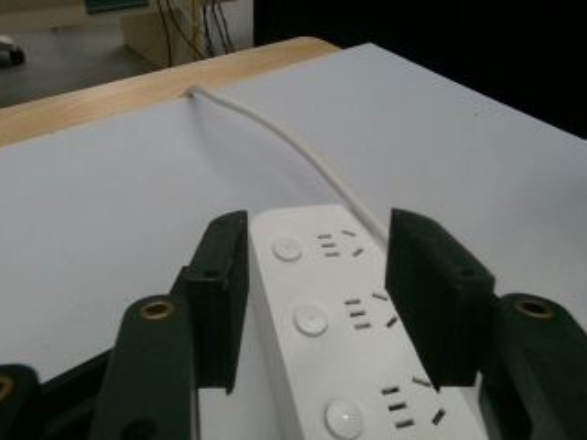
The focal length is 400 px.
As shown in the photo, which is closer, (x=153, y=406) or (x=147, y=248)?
(x=153, y=406)

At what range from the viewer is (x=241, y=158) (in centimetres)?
30.2

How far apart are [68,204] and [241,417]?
0.558ft

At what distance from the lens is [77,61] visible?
1.592 meters

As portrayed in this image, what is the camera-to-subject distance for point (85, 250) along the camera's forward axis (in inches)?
8.72

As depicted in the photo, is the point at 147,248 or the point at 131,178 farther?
the point at 131,178

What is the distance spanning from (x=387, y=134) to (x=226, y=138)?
0.465ft

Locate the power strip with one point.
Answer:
(353, 338)

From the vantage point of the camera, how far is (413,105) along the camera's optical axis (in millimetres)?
401

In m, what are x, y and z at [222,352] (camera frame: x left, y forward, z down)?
(0.014, 0.077, 0.026)

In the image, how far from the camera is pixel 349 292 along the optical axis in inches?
7.39

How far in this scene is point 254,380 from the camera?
18.2 centimetres

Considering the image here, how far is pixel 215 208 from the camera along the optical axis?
10.19 inches

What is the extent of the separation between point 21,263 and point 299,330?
0.520 ft

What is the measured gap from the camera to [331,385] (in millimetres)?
154

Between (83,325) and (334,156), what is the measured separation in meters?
0.213

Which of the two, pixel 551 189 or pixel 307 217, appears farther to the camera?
pixel 551 189

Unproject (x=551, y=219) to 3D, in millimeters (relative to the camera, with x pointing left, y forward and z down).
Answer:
(-187, 295, -1)
